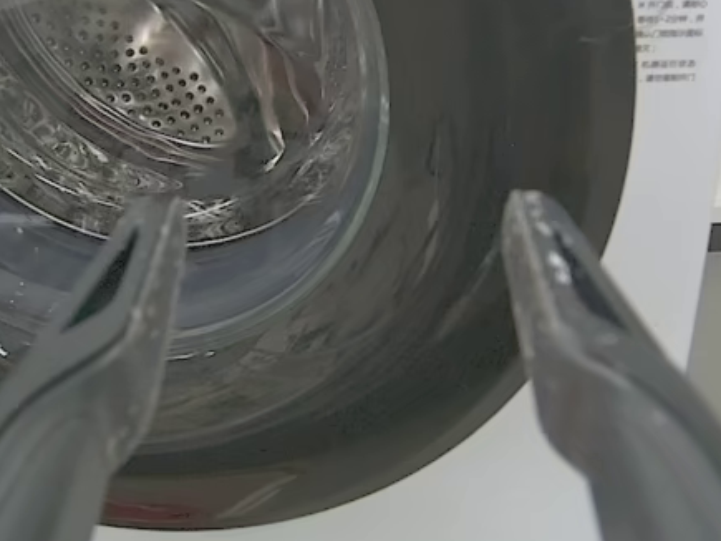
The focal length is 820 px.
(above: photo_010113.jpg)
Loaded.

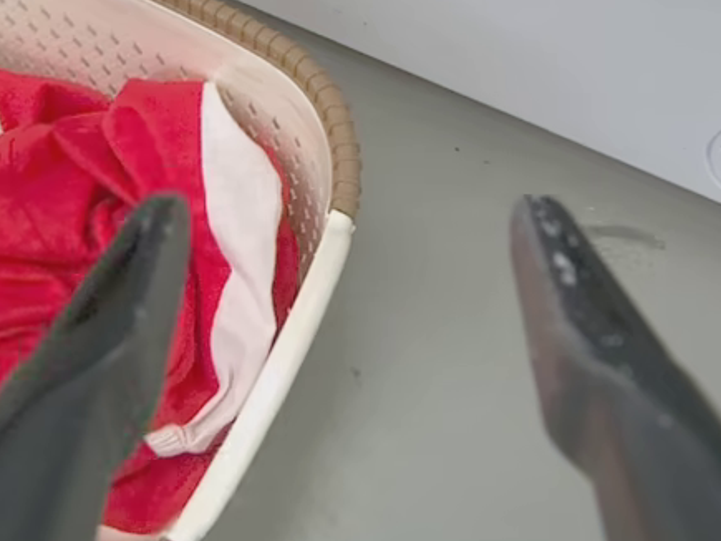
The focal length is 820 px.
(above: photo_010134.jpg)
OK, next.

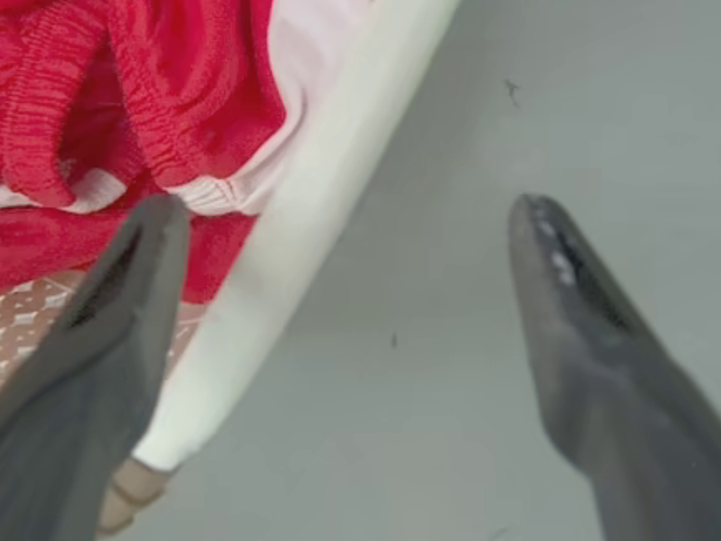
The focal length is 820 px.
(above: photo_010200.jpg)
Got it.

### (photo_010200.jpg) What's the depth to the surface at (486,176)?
29.1 centimeters

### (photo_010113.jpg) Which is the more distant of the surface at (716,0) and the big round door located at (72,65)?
the big round door located at (72,65)

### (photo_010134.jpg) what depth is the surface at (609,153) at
44.3 centimeters

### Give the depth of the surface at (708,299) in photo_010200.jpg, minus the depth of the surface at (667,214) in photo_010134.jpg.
-18.2 centimeters

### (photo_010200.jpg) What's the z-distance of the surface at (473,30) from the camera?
28.8 centimeters

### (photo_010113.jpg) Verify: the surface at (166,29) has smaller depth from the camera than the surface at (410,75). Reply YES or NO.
NO

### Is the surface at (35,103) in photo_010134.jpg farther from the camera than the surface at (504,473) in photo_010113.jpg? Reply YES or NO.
NO

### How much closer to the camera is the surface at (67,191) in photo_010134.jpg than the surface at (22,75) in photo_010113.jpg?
6.6 centimeters

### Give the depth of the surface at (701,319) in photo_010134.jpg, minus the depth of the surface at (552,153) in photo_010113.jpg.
11.4 centimeters

